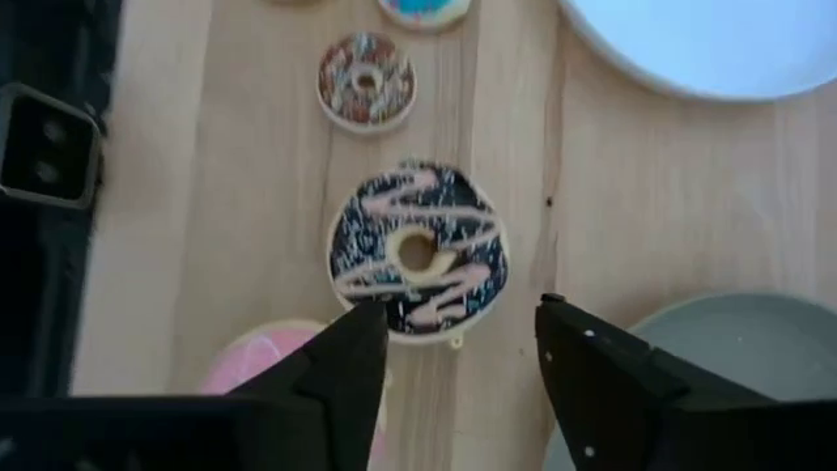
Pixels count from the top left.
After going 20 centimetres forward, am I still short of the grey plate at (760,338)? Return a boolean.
False
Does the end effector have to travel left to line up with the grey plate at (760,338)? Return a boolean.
False
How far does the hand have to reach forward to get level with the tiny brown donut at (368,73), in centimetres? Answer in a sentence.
Looking down the gripper's axis, the fingertips are behind the tiny brown donut at (368,73) by 11.5 centimetres.
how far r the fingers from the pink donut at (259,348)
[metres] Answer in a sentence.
The separation between the fingertips and the pink donut at (259,348) measures 0.103 metres.
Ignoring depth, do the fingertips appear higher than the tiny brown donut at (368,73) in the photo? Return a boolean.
False.
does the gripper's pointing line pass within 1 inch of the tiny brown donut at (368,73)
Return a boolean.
False
